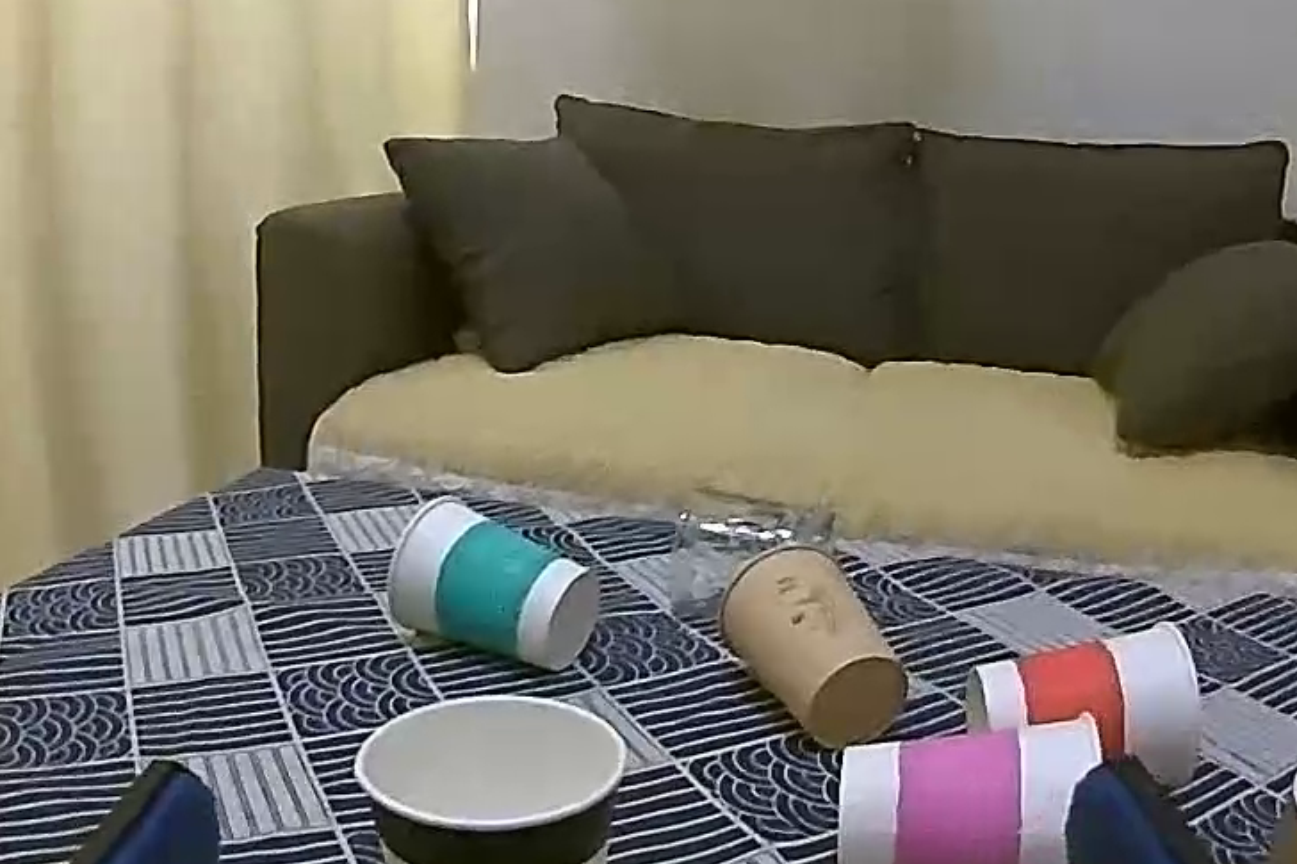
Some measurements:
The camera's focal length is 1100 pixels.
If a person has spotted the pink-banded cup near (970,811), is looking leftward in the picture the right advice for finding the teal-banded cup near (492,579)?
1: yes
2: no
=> 1
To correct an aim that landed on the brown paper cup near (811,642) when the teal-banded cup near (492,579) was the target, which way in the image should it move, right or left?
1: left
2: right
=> 1
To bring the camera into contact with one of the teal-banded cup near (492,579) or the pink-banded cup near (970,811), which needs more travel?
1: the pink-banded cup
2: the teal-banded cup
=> 2
